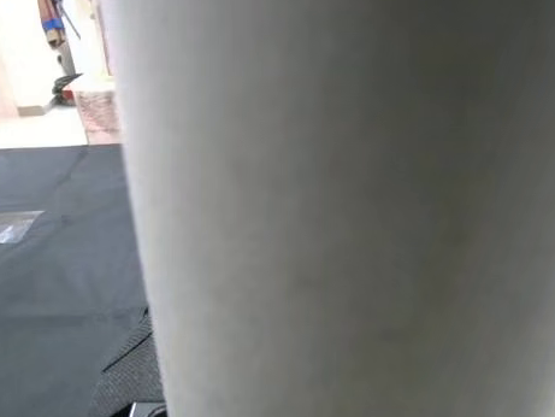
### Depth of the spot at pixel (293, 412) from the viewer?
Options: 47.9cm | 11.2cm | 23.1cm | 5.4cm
5.4cm

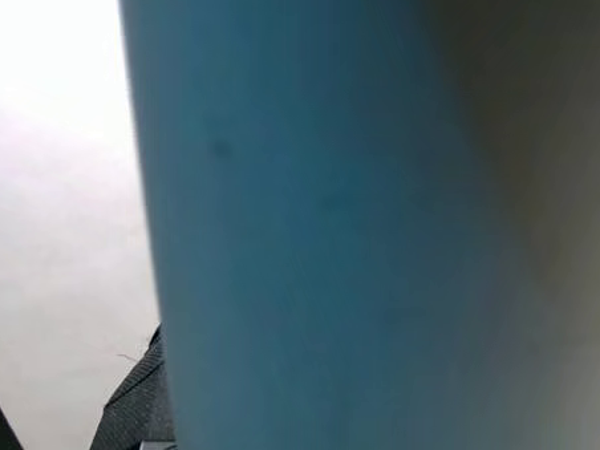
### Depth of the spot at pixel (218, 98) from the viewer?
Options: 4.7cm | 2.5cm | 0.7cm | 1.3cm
4.7cm

